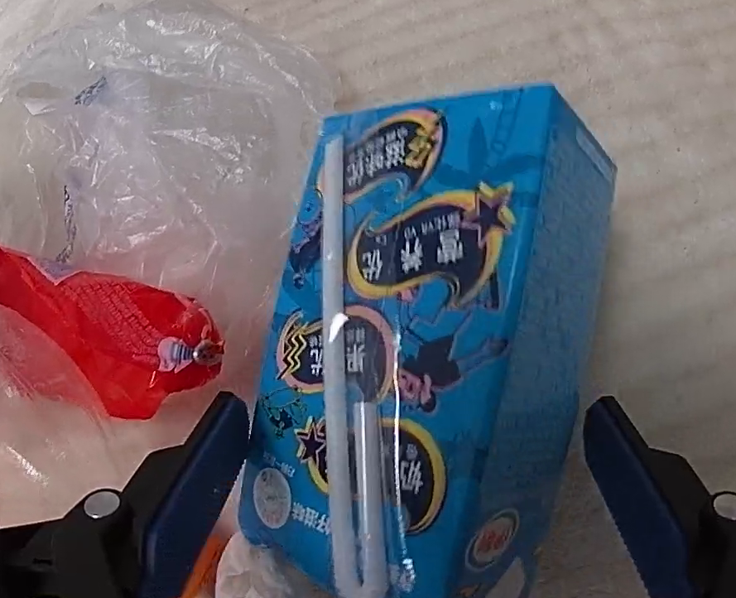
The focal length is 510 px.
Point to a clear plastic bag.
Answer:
(153, 127)

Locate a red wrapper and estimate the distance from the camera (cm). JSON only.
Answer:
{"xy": [113, 335], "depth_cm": 15.0}

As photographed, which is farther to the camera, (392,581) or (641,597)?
(641,597)

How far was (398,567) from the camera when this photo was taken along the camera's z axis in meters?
0.095

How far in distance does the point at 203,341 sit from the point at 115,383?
3.5 cm

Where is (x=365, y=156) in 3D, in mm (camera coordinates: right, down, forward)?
(-1, -35, 124)

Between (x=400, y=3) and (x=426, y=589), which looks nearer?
(x=426, y=589)

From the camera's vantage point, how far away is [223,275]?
0.566 ft

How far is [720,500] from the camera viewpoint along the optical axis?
0.069 m

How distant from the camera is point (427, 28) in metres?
0.199

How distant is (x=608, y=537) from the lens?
133 mm

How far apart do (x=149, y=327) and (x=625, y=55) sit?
0.672ft

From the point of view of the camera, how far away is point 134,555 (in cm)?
7.2

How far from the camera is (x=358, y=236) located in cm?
12.0

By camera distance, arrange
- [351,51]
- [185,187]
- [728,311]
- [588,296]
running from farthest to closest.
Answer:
[351,51], [185,187], [728,311], [588,296]

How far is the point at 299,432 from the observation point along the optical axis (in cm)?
12.1

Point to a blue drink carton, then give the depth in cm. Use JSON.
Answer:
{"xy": [419, 335], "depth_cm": 10.4}

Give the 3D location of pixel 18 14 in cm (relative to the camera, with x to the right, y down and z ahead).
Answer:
(-34.2, -25.8, 34.1)

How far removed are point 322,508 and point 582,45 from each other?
19.3cm

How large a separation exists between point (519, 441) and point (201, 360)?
0.319ft
